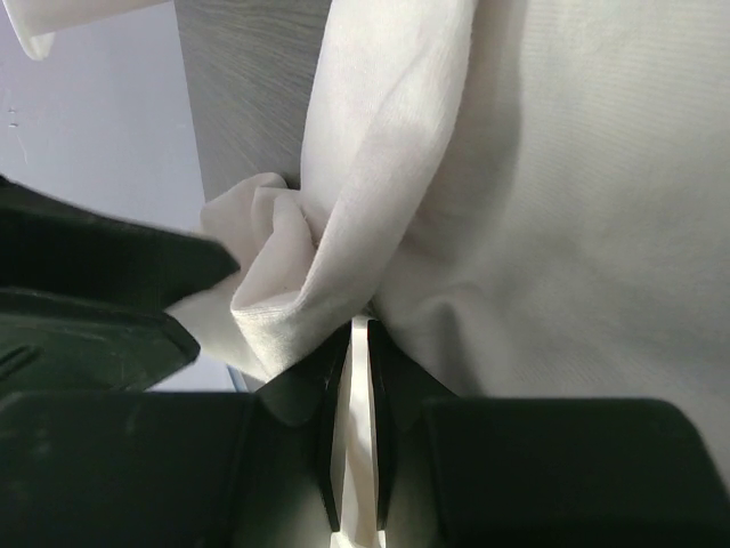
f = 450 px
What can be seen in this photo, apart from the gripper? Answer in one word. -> Fabric
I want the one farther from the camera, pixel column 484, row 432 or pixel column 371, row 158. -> Depth comparison of pixel column 484, row 432 and pixel column 371, row 158: the farther is pixel column 371, row 158.
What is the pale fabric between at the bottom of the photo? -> The pale fabric there is between the dark jaws of the gripper.
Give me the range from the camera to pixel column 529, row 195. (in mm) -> Looking through the camera, pixel column 529, row 195 is about 77 mm away.
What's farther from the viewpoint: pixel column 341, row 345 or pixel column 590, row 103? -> Comparing how far pixel column 341, row 345 and pixel column 590, row 103 are from the camera, the farther is pixel column 341, row 345.
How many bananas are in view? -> There are no bananas in view.
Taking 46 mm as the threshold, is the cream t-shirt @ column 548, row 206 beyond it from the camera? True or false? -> True
